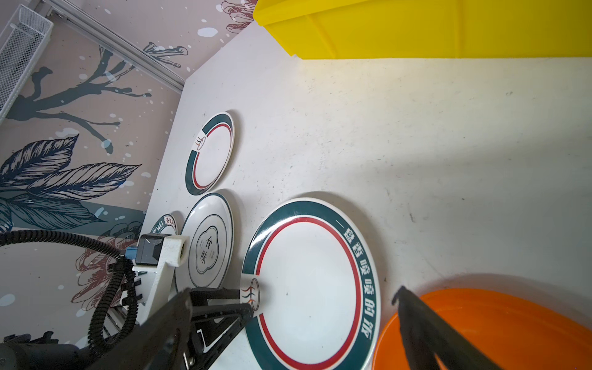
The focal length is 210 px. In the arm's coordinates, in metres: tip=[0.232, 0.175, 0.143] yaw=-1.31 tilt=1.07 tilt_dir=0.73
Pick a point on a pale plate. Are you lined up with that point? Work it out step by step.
Pale plate: pixel (311, 292)
Going straight down, the gripper lands at: (383, 291)
Error right in the picture ≈ -0.081 m
Error up in the picture ≈ -0.002 m
Picture right, in the arm's axes = (cos(yaw), sin(yaw)) = (cos(-1.31), sin(-1.31)) = (0.258, -0.966)
Picture up, in the arm's axes = (-sin(yaw), cos(yaw)) = (0.966, 0.258)
Move = error right × picture right + error up × picture up = -0.081 × (0.258, -0.966) + (-0.002) × (0.966, 0.258) = (-0.023, 0.078) m
Goal = tip + move = (0.232, 0.175) + (-0.023, 0.078) = (0.209, 0.253) m
Distance to move = √((-0.023)² + 0.078²) = 0.081 m
Lined up (within 0.02 m)? 0.081 ≥ 0.02, so no
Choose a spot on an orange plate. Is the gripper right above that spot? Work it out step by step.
Orange plate: pixel (525, 337)
Going straight down, the gripper lands at: (383, 291)
Error right in the picture ≈ 0.081 m
Error up in the picture ≈ -0.023 m
Picture right, in the arm's axes = (cos(yaw), sin(yaw)) = (cos(-1.31), sin(-1.31)) = (0.258, -0.966)
Picture up, in the arm's axes = (-sin(yaw), cos(yaw)) = (0.966, 0.258)
Move = error right × picture right + error up × picture up = 0.081 × (0.258, -0.966) + (-0.023) × (0.966, 0.258) = (-0.001, -0.084) m
Goal = tip + move = (0.232, 0.175) + (-0.001, -0.084) = (0.231, 0.091) m
Distance to move = √((-0.001)² + (-0.084)²) = 0.084 m
Lined up (within 0.02 m)? 0.084 ≥ 0.02, so no
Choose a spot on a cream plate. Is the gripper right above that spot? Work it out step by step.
Cream plate: pixel (208, 228)
Going straight down, the gripper lands at: (383, 291)
Error right in the picture ≈ -0.301 m
Error up in the picture ≈ 0.095 m
Picture right, in the arm's axes = (cos(yaw), sin(yaw)) = (cos(-1.31), sin(-1.31)) = (0.258, -0.966)
Picture up, in the arm's axes = (-sin(yaw), cos(yaw)) = (0.966, 0.258)
Move = error right × picture right + error up × picture up = -0.301 × (0.258, -0.966) + 0.095 × (0.966, 0.258) = (0.014, 0.315) m
Goal = tip + move = (0.232, 0.175) + (0.014, 0.315) = (0.246, 0.490) m
Distance to move = √(0.014² + 0.315²) = 0.315 m
Lined up (within 0.02 m)? 0.315 ≥ 0.02, so no
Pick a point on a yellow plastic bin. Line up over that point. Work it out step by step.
Yellow plastic bin: pixel (319, 28)
Going straight down, the gripper lands at: (383, 291)
Error right in the picture ≈ -0.007 m
Error up in the picture ≈ 0.270 m
Picture right, in the arm's axes = (cos(yaw), sin(yaw)) = (cos(-1.31), sin(-1.31)) = (0.258, -0.966)
Picture up, in the arm's axes = (-sin(yaw), cos(yaw)) = (0.966, 0.258)
Move = error right × picture right + error up × picture up = -0.007 × (0.258, -0.966) + 0.270 × (0.966, 0.258) = (0.259, 0.076) m
Goal = tip + move = (0.232, 0.175) + (0.259, 0.076) = (0.491, 0.251) m
Distance to move = √(0.259² + 0.076²) = 0.270 m
Already lined up (within 0.02 m)? 0.270 ≥ 0.02, so no
